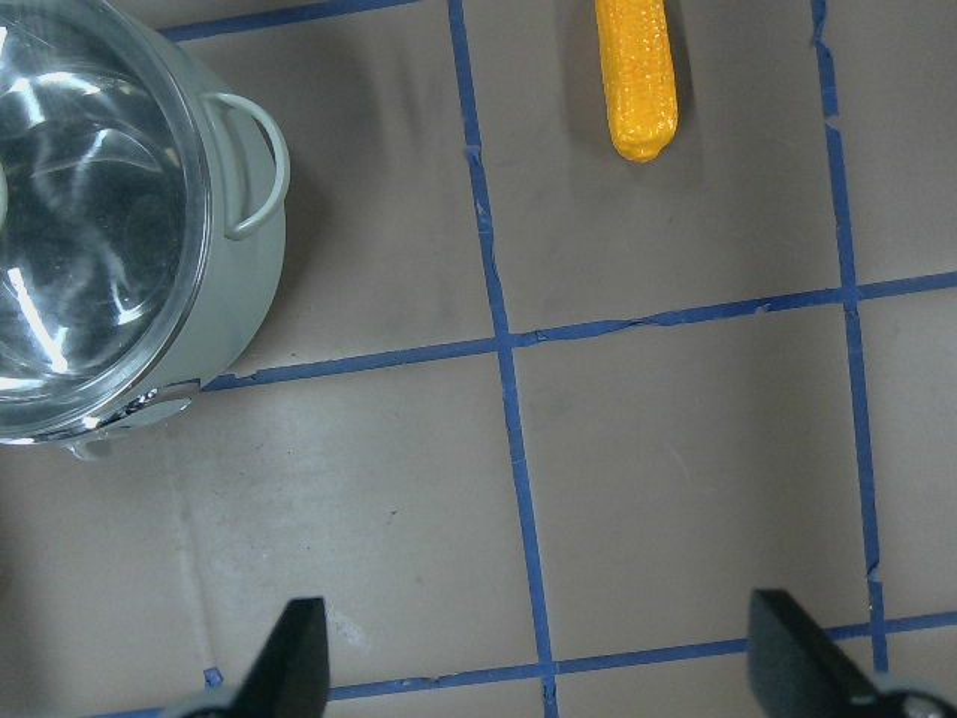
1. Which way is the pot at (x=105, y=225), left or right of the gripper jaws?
left
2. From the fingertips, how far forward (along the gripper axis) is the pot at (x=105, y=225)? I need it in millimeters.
240
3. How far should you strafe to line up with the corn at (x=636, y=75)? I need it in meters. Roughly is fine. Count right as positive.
0.08
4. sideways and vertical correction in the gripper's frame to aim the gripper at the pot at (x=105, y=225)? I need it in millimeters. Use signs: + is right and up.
[-225, 112]
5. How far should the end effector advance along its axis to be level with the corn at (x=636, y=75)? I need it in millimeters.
281
